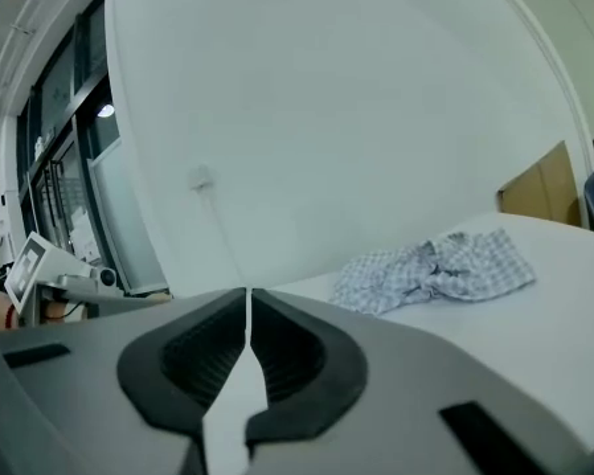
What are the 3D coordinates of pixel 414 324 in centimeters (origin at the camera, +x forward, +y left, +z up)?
(30.4, -18.6, -14.0)

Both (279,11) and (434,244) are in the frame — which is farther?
(279,11)

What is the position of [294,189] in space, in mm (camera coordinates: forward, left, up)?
(703, 7, 168)

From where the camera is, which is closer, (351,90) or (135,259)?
(351,90)

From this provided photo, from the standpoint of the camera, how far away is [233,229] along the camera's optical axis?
0.760m

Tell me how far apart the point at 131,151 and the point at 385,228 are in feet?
3.822

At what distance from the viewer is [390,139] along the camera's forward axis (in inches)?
25.11

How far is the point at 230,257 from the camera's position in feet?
2.586

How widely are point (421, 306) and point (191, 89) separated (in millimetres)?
1034

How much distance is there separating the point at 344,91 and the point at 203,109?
1.864 ft

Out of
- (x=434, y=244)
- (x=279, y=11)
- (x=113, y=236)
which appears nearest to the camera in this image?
(x=434, y=244)

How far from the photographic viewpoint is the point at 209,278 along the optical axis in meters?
0.821

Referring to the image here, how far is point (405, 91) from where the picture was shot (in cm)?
58.6

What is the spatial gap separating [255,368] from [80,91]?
8.277ft

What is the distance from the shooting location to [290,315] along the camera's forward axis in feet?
0.285

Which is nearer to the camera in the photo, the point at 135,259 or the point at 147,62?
the point at 147,62

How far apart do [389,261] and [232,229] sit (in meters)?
0.553

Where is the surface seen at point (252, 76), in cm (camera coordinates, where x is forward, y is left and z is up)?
(60.0, 14.9, 61.8)

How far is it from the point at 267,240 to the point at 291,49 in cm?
75.2

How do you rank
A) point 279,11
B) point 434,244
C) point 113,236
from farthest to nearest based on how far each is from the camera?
1. point 113,236
2. point 279,11
3. point 434,244

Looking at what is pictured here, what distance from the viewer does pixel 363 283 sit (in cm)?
46.9

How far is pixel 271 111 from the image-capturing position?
0.636 metres

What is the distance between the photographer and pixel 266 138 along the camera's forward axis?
663mm
